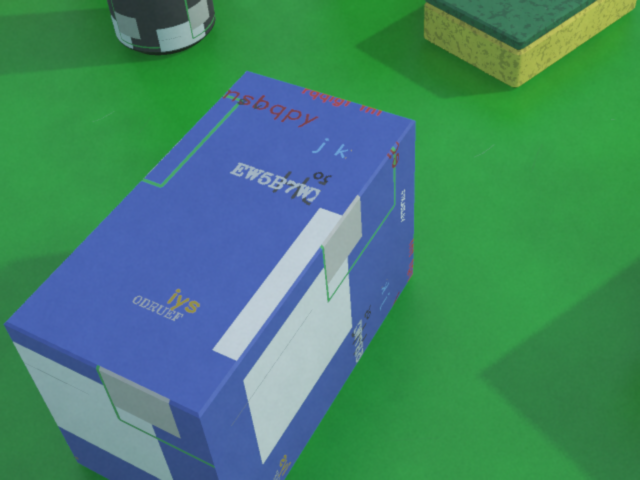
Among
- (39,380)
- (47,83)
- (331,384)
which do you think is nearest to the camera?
(39,380)

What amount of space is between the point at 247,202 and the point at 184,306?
42 mm

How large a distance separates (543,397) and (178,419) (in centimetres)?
13.9

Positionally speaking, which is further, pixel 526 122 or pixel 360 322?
pixel 526 122

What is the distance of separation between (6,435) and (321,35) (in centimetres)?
25.6

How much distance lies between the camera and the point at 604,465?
0.289 meters

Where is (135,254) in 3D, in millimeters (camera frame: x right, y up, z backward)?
(-54, -4, -259)

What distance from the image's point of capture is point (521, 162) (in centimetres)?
38.9

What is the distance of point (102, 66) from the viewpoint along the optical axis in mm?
458

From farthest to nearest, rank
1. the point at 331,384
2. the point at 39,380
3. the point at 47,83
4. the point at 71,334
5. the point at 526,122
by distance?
the point at 47,83
the point at 526,122
the point at 331,384
the point at 39,380
the point at 71,334

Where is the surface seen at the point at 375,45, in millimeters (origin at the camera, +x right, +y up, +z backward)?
(28, 99, -454)

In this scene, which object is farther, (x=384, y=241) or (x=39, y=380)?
(x=384, y=241)

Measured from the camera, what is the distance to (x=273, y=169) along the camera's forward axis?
28.0cm

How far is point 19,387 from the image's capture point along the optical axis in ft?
1.068

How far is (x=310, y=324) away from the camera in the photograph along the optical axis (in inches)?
10.54

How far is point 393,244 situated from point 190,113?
0.155 m

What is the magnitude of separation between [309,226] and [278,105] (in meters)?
0.058

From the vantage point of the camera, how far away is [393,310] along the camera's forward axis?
33.8cm

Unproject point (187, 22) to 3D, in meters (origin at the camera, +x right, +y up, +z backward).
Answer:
(-0.067, 0.109, -0.448)

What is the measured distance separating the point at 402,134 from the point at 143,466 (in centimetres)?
13.1

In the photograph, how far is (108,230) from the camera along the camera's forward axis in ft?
0.874

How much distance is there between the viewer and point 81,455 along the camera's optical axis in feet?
0.964
